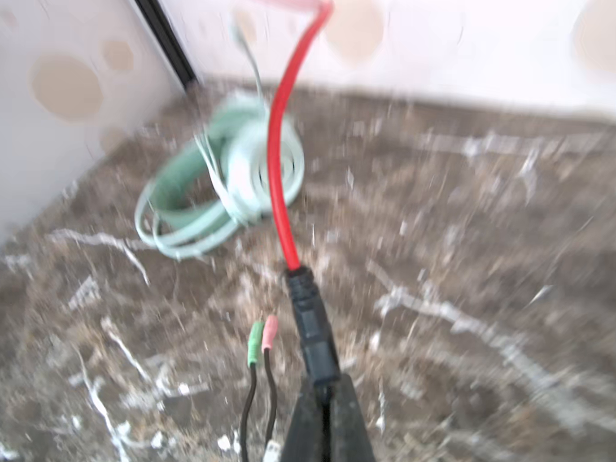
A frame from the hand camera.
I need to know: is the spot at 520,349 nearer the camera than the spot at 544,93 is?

Yep

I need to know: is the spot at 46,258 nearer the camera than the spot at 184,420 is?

Nope

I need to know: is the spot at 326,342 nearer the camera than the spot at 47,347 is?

Yep

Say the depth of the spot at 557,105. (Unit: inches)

Estimated at 14.7 inches.

